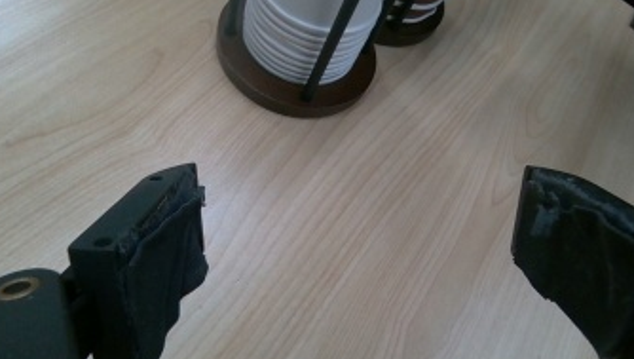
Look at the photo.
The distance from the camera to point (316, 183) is 9.5 in.
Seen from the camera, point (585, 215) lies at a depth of 2.9 in.
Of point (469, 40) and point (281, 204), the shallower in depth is point (281, 204).
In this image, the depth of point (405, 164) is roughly 10.4 in.
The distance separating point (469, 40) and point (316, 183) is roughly 7.9 in.
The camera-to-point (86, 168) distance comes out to 8.2 in.
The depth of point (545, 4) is 15.8 in.
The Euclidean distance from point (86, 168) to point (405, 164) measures 7.2 in.
